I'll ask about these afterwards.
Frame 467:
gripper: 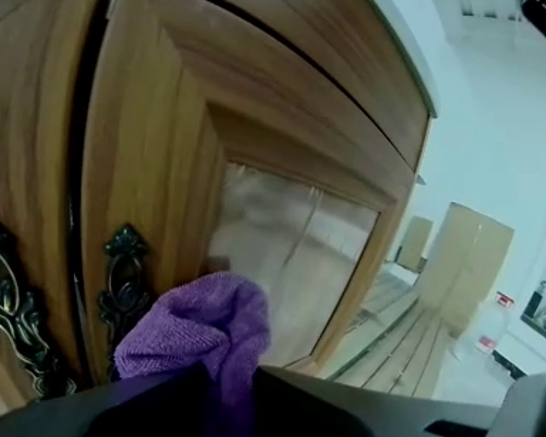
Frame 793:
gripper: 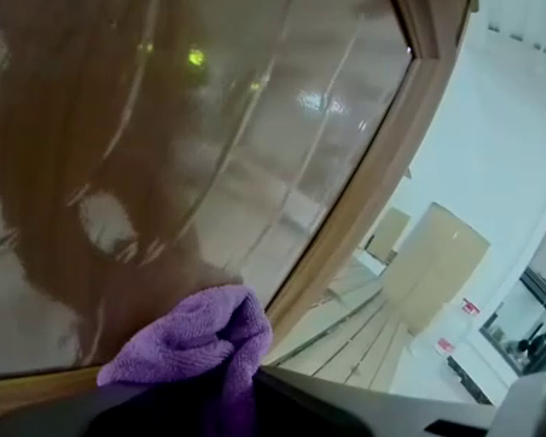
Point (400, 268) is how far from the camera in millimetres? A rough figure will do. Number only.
1814
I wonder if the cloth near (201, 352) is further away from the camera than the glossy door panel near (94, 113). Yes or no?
yes
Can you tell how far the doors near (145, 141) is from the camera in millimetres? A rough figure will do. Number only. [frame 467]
56
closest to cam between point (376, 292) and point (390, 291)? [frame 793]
point (376, 292)
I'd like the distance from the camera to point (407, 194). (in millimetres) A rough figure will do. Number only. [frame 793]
1922
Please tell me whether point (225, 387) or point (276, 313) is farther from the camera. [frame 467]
point (276, 313)
